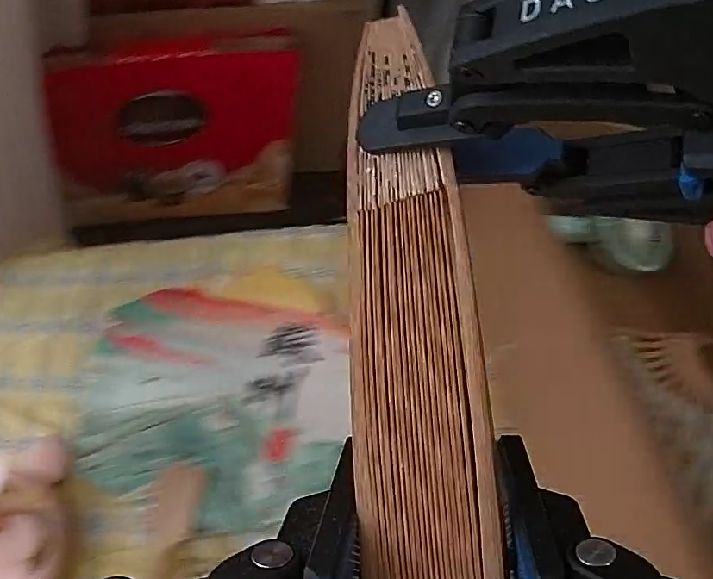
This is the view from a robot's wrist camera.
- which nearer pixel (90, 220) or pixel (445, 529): pixel (445, 529)
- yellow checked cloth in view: true
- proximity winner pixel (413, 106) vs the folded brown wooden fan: the folded brown wooden fan
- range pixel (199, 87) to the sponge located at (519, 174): not in this picture
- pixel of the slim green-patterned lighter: no slim green-patterned lighter visible
